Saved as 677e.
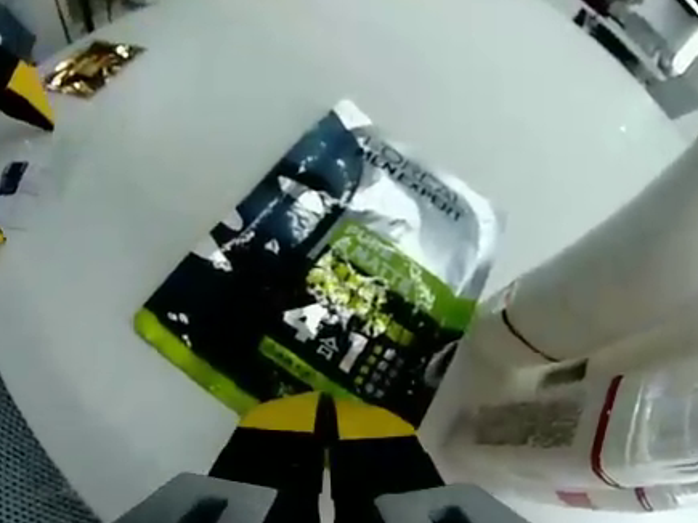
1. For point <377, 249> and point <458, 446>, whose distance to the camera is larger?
Point <377, 249>
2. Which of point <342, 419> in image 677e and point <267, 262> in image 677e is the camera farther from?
Point <267, 262> in image 677e
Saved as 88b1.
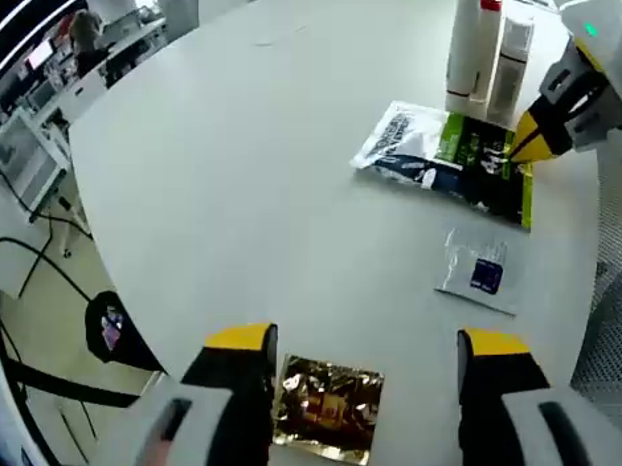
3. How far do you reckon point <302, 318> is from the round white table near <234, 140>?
8.4 in
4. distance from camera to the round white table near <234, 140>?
11.8 in
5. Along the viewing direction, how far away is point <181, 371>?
7.1 in
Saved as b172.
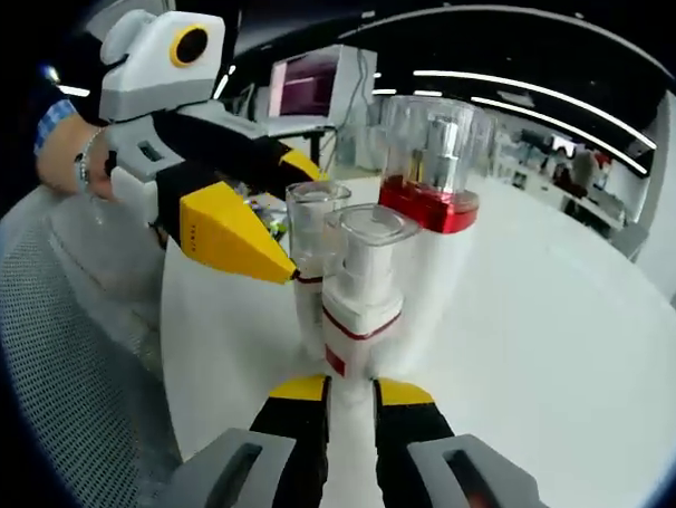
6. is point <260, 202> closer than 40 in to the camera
Yes
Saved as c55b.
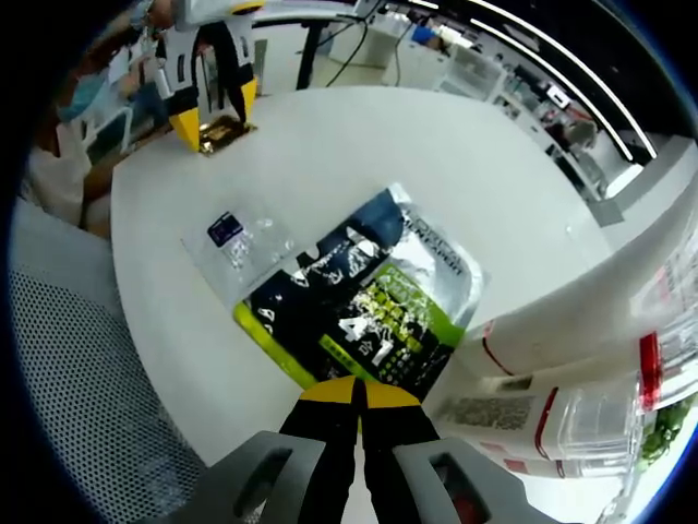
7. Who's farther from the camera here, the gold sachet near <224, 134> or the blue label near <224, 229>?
The gold sachet
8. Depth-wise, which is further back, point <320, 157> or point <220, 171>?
Point <320, 157>
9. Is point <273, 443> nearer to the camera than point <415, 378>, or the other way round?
Point <273, 443>
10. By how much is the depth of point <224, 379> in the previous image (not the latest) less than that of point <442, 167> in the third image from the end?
2.8 in
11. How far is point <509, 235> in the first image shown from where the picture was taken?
7.3 in
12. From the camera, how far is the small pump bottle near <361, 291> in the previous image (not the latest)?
3.2 in
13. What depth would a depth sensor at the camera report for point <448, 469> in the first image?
4.8 in
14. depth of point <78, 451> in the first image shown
3.5 in
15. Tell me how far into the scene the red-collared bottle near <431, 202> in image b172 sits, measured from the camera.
3.1 in
